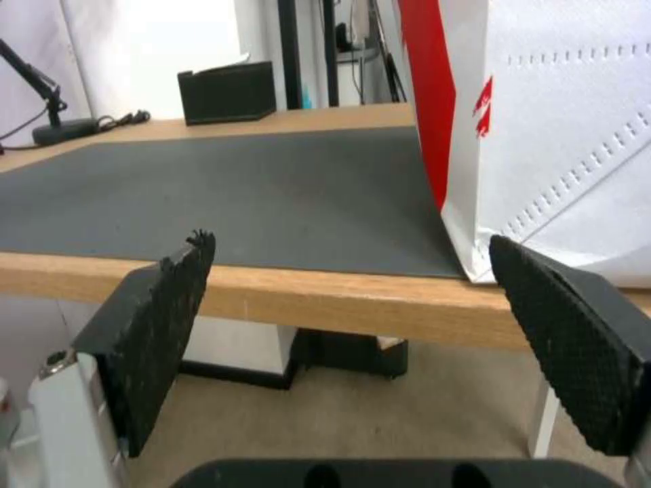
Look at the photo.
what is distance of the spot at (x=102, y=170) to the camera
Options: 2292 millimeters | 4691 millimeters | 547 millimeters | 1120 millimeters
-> 547 millimeters
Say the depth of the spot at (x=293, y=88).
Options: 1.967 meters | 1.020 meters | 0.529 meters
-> 1.020 meters
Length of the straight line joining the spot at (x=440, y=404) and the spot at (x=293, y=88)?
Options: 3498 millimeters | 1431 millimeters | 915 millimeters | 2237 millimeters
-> 915 millimeters
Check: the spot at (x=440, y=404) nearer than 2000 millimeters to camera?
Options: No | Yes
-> Yes
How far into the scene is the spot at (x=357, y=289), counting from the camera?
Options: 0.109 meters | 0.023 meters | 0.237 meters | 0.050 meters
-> 0.237 meters
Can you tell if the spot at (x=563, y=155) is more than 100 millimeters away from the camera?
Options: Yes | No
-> Yes
